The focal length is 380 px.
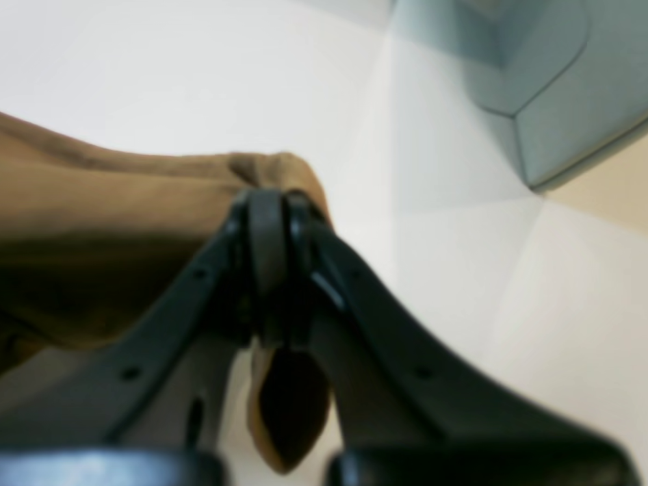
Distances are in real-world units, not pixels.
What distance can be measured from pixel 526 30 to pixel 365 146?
26.0 centimetres

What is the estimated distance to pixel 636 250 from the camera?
42.3 centimetres

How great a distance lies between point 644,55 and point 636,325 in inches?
9.24

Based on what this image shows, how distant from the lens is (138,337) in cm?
6.3

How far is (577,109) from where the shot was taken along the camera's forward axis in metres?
0.371

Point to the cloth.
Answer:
[13,223]

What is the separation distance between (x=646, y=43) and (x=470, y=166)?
0.155m

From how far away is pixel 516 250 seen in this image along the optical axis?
14.43 inches

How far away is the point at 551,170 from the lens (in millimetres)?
383

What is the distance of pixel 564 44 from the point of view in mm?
398

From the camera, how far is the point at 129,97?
0.287 meters

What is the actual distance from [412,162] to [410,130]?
0.124 feet

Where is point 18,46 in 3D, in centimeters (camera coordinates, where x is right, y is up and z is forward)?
(-23.9, 15.4, 26.7)

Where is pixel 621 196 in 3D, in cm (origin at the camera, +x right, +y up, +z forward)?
(32.7, 5.1, 45.3)

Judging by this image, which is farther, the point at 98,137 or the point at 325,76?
the point at 325,76

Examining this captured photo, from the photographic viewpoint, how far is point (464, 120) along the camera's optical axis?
413 millimetres

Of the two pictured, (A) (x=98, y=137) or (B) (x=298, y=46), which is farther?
(B) (x=298, y=46)
